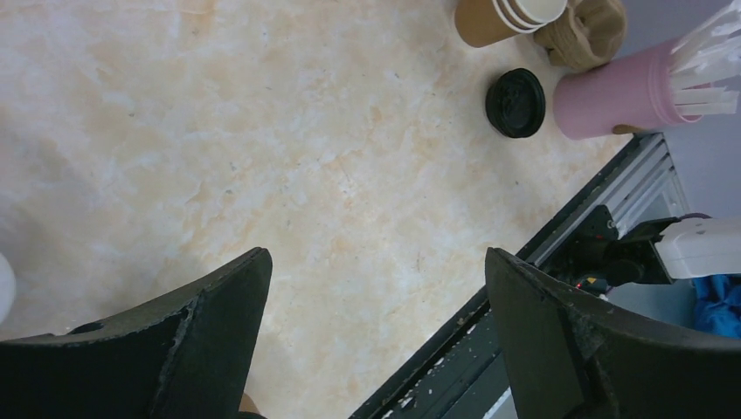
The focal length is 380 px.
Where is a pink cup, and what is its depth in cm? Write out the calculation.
Pixel: (613, 96)
Opposite edges: (557, 122), (670, 85)
Span in pixels = sqrt((670 - 557)^2 + (122 - 85)^2) = 119 px
Actual span: about 15.3 cm
Depth = focal length * actual span / span in pixels = 380 * 15.3 / 119 = 48.9 cm
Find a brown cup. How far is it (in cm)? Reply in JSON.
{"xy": [482, 30], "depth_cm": 45.1}
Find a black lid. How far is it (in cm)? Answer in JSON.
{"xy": [515, 98], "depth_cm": 51.9}
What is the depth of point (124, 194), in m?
0.34
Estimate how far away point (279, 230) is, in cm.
40.5
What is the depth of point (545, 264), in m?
0.57
